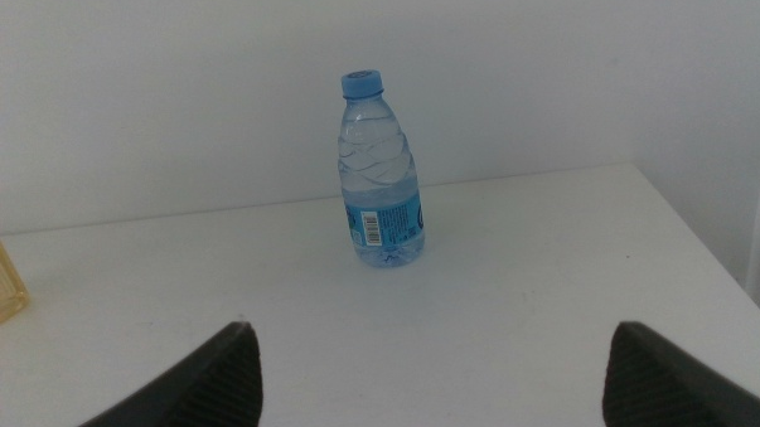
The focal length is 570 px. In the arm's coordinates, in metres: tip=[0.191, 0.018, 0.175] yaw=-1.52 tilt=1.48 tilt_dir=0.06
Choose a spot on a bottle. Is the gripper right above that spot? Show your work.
Bottle: at (376, 163)
Where the gripper would land: below the image
Offset right in the image ≈ -0.038 m
Offset up in the image ≈ 0.330 m
Image right, in the arm's axes = (cos(yaw), sin(yaw)) = (cos(-1.52), sin(-1.52)) = (0.051, -0.999)
Image up, in the arm's axes = (-sin(yaw), cos(yaw)) = (0.999, 0.051)
Move = offset right × image right + offset up × image up = -0.038 × (0.051, -0.999) + 0.330 × (0.999, 0.051) = (0.328, 0.055) m
Target = tip + move = (0.191, 0.018) + (0.328, 0.055) = (0.519, 0.073) m
Distance to move = √(0.328² + 0.055²) = 0.333 m
Lined up (within 0.02 m)? 0.333 ≥ 0.02, so no
